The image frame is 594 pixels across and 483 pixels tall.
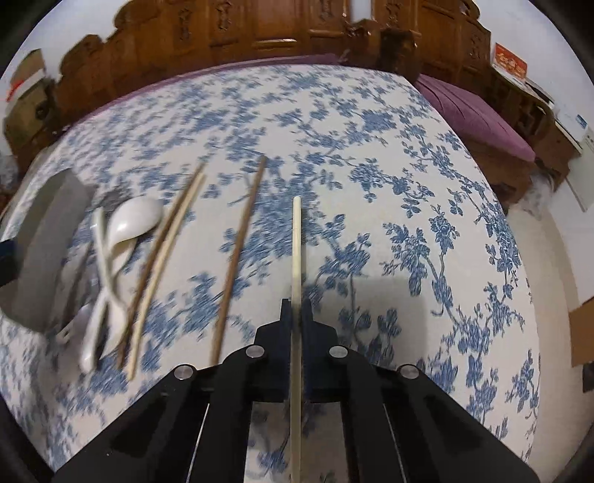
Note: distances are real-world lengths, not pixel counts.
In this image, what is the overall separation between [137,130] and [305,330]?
41.6 centimetres

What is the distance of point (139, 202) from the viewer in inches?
6.70

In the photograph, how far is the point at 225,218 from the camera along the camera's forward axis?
178mm

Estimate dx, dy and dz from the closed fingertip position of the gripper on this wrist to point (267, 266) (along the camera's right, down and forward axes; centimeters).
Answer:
(-2.1, -2.6, 2.7)

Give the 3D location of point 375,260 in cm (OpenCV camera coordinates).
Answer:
(5.6, 0.7, 15.6)

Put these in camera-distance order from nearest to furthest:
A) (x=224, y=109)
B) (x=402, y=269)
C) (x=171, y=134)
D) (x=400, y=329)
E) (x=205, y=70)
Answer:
(x=400, y=329), (x=402, y=269), (x=171, y=134), (x=224, y=109), (x=205, y=70)

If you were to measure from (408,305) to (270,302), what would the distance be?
0.303ft

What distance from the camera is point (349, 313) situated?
0.454 ft

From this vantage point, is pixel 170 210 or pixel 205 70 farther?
pixel 205 70

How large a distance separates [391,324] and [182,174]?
234mm

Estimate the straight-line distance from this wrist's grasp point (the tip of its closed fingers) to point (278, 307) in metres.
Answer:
0.02

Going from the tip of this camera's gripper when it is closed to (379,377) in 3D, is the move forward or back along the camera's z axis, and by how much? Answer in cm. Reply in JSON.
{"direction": "back", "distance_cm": 6.1}

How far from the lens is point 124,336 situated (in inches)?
5.10

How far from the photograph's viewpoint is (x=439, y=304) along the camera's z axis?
0.14 metres

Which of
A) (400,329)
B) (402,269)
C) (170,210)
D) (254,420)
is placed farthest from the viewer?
(170,210)

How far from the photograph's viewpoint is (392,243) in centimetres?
16.2

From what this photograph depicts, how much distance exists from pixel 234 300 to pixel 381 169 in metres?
0.18

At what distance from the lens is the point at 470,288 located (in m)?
0.14

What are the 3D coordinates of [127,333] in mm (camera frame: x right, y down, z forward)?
(-128, 63, 131)

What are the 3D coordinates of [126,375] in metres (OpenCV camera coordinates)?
(-0.124, 0.091, 0.115)

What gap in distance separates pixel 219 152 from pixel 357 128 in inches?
6.41

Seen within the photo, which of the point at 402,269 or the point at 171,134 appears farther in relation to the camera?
the point at 171,134

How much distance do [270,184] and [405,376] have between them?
0.18 m

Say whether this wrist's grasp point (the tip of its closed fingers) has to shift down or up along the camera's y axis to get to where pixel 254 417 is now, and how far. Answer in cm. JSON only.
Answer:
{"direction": "down", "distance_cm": 6.2}

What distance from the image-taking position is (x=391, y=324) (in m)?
0.13

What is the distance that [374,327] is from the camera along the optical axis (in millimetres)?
133

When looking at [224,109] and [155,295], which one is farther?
[224,109]
